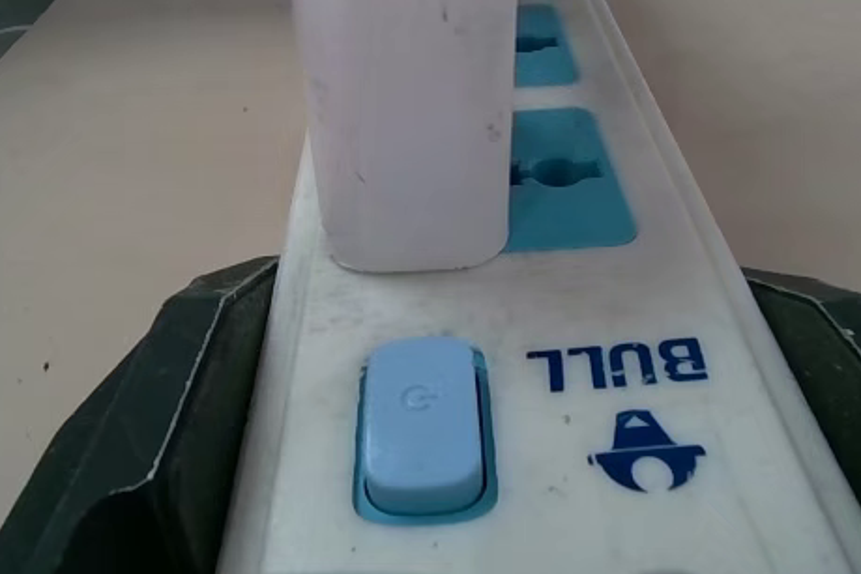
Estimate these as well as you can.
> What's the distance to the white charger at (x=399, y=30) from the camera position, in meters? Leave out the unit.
0.073
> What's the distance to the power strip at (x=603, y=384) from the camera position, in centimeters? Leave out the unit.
7.5
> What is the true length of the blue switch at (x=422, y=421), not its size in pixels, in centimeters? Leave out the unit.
1.7
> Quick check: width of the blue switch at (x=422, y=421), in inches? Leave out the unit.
0.4
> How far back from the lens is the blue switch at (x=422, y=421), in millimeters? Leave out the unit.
70
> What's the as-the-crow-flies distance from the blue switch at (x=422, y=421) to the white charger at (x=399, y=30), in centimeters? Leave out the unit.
3.8
